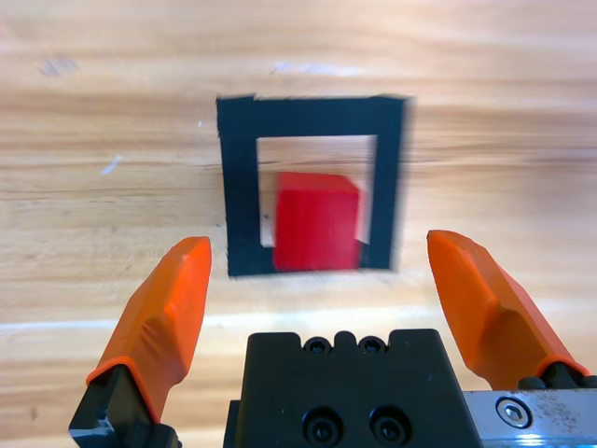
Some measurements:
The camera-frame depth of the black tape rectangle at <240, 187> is 8.1 in.
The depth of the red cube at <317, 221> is 6.8 in.
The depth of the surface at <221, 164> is 7.9 in.
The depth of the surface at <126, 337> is 3.5 in.
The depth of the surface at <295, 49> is 7.2 in.
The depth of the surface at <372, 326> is 9.5 in.
